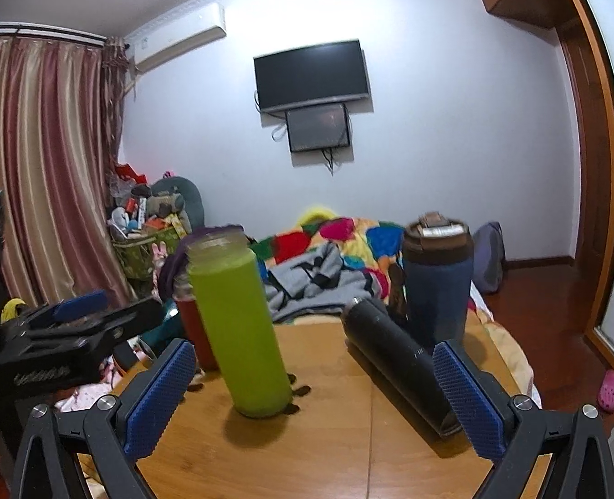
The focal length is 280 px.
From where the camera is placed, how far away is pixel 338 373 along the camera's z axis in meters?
0.303

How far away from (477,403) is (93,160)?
2.486 m

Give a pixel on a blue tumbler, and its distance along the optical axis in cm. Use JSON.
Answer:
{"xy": [437, 280], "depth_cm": 26.4}

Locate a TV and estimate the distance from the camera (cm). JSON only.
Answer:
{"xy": [312, 75], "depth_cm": 163.5}

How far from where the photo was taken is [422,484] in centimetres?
14.6

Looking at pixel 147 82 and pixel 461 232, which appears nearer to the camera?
pixel 461 232

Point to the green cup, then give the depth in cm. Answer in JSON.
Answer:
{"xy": [239, 321], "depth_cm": 22.3}

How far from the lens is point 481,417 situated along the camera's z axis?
0.064 metres

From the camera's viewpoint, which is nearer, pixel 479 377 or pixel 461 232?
pixel 479 377

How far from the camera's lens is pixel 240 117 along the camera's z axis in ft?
6.121

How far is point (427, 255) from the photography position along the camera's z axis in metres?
0.260

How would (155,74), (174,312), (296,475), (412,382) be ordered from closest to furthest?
(296,475)
(412,382)
(174,312)
(155,74)

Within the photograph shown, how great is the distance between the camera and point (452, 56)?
4.729 ft

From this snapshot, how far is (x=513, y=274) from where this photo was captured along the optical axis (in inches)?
71.00

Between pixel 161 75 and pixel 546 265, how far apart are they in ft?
12.166

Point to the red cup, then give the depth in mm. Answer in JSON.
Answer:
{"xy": [194, 333], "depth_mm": 325}

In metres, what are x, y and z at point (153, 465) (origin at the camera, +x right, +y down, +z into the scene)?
(-0.153, 0.207, 0.183)

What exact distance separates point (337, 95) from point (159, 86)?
152.3 cm

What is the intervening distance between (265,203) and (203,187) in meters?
0.535

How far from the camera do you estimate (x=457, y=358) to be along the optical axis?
0.293ft

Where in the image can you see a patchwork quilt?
(342, 239)

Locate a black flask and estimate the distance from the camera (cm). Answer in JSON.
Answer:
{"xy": [399, 367], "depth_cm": 23.3}

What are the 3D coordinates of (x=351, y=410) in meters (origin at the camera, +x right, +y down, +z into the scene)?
(0.044, 0.158, 0.243)
